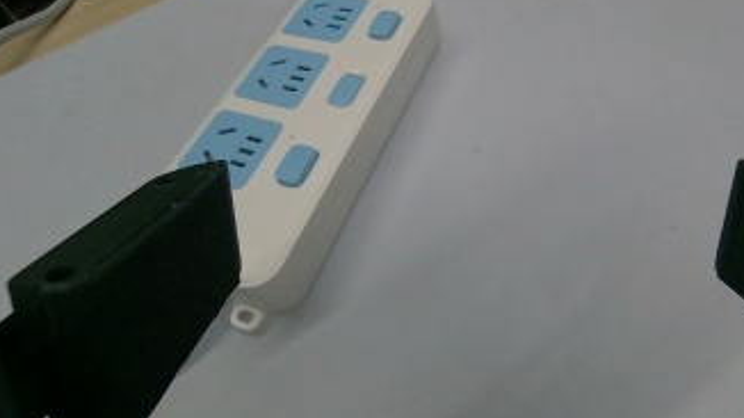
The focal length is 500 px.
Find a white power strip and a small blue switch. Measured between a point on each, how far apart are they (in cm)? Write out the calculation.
White power strip: pixel (297, 129), depth ≈ 20.4 cm
Small blue switch: pixel (389, 19), depth ≈ 23.2 cm
Difference in the image plane ≈ 6.4 cm
Depth difference = 23.2 − 20.4 = 2.8 cm
Straight-line distance = √(difference in the image plane² + depth difference²) = √(6.4² + 2.8²) = 7.0 cm
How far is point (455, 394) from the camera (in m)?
0.166
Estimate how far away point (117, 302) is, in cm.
6.2
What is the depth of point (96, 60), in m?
0.295
